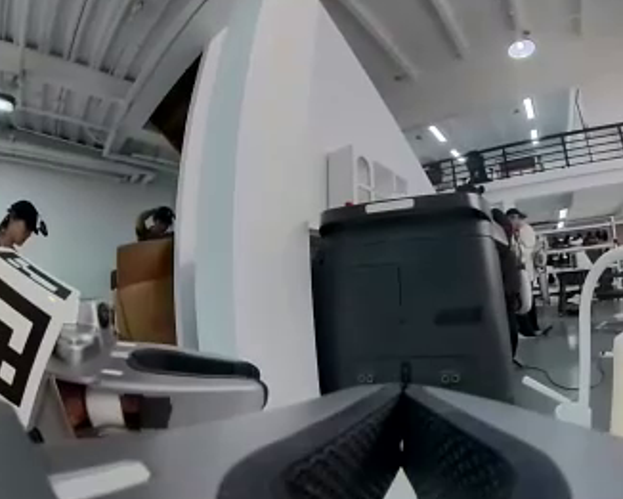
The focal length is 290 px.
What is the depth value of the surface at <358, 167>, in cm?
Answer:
About 227.5 centimetres
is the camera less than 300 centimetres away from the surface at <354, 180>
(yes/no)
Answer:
Yes
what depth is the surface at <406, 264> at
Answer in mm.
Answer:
About 731 millimetres
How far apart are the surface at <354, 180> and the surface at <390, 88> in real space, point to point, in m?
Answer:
About 5.004 metres
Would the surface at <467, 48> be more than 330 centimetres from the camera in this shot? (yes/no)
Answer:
Yes
